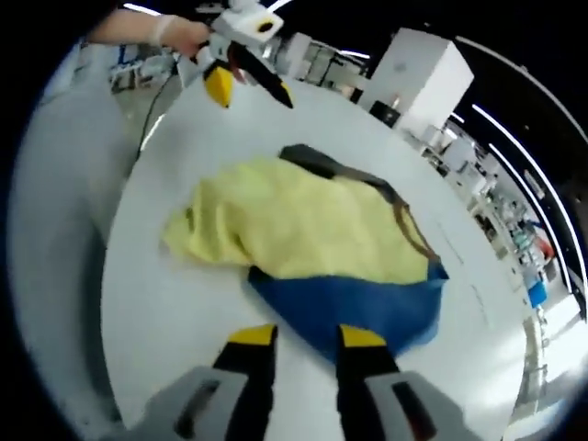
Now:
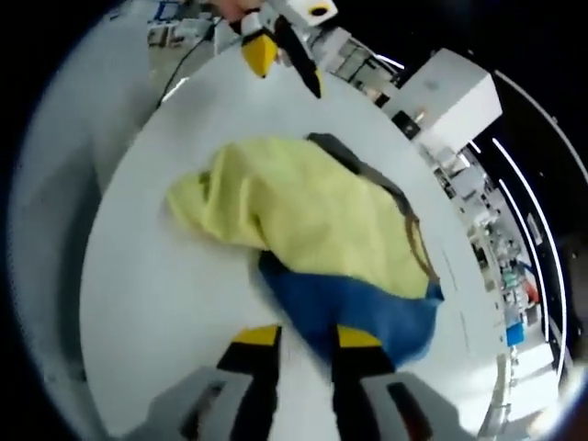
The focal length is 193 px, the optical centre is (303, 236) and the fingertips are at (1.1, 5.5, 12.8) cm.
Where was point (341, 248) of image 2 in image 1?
[320, 250]
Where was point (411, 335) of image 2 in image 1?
[413, 320]
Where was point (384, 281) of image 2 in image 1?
[376, 272]
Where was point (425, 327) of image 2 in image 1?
[430, 309]
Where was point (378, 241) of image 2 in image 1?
[365, 235]
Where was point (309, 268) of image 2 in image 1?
[293, 274]
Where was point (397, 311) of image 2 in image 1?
[395, 299]
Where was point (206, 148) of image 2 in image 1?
[188, 183]
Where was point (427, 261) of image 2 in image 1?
[424, 243]
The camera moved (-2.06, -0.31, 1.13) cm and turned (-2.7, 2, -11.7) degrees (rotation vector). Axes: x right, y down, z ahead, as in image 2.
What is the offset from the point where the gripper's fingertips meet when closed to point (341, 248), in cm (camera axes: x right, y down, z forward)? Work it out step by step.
Same point in image 1: (320, 250)
Lens distortion: small
Corrected for the turn = (320, 250) rotated by (2.7, -2, 11.7) degrees = (311, 243)
Parallax in x = 311 − 341 = -30 px
Pixels from centre = 311 − 303 = 8 px
Depth = (focal length × move right − pixels from centre × move ahead) ÷ parallax = (193 × (-2.06) − 8 × 1.13) ÷ (-30) = (-397.58 − 9.04) ÷ (-30) = -406.62 ÷ (-30) = 13.6 cm
Right of the camera = (x − centre x) × depth ÷ focal length = (341 − 303) × 13.6 ÷ 193 = 2.7 cm
Down from the camera = (y − centre y) × depth ÷ focal length = (248 − 236) × 13.6 ÷ 193 = 0.8 cm
From the fingertips = (right, down, depth) − fingertips = (2.7, 0.8, 13.6) − (1.1, 5.5, 12.8) = (1.6, -4.7, 0.8) cm
Between the fingers? no
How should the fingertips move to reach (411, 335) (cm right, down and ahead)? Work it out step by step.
Same point in image 1: (413, 320)
Lens distortion: too large to triangulate
Depth ≈ 13.9 cm
Right of the camera ≈ 9.8 cm
Down from the camera ≈ 9.0 cm
From the fingertips = (right, down, depth) − fingertips = (9.8, 9.0, 13.9) − (1.1, 5.5, 12.8) = (8.7, 3.5, 1.1) cm
Between the fingers? no
